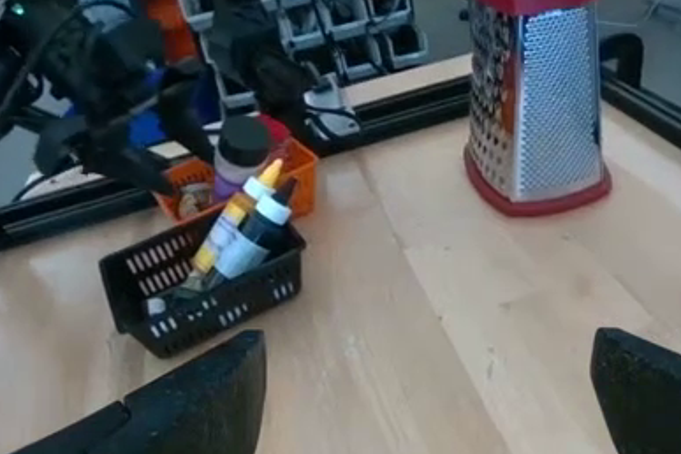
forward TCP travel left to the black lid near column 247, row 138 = 0.429 meters
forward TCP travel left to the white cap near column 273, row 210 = 0.359 meters
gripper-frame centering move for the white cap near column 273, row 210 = 0.092 meters to the left, 0.076 meters down
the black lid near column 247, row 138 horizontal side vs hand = Left
